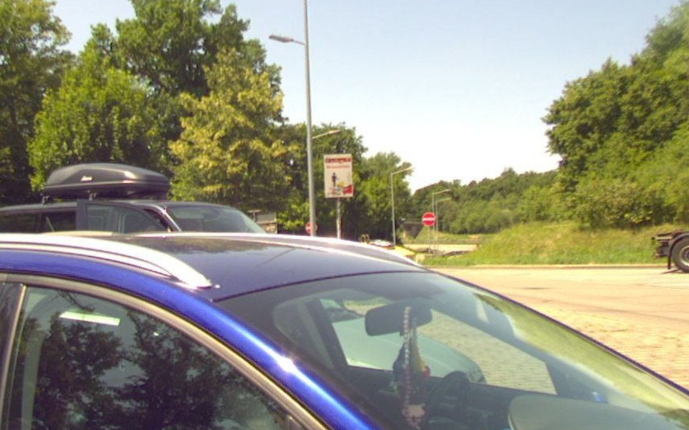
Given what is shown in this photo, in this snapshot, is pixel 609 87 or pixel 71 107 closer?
pixel 71 107

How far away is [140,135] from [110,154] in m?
2.52

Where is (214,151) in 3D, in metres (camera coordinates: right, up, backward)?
(-3.87, 1.84, -23.51)

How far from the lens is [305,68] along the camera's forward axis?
1082 inches

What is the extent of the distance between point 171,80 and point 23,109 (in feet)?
83.0

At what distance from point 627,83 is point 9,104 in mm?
36957

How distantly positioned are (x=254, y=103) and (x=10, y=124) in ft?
110

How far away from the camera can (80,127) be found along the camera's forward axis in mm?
32901

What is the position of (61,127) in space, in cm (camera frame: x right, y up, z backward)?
(-1234, 379, -3347)

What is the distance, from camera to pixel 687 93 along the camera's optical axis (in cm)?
5132

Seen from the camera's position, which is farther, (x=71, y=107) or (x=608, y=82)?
(x=608, y=82)

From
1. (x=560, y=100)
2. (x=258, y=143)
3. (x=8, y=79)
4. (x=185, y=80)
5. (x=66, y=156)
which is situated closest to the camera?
(x=258, y=143)

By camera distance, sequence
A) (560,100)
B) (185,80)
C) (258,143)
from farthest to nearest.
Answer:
1. (185,80)
2. (560,100)
3. (258,143)

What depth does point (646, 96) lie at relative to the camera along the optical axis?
49.2m

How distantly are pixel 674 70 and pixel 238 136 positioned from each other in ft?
118

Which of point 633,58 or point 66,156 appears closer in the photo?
point 66,156

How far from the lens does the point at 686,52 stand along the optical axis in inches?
1907

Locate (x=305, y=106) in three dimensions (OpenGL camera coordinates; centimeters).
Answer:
(-141, 358, -2747)

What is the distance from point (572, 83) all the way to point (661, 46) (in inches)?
216

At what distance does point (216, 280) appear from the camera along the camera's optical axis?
2.54 meters

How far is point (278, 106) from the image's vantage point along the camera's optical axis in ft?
79.8

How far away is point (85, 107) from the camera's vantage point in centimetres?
3344

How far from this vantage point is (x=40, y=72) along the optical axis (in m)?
51.4
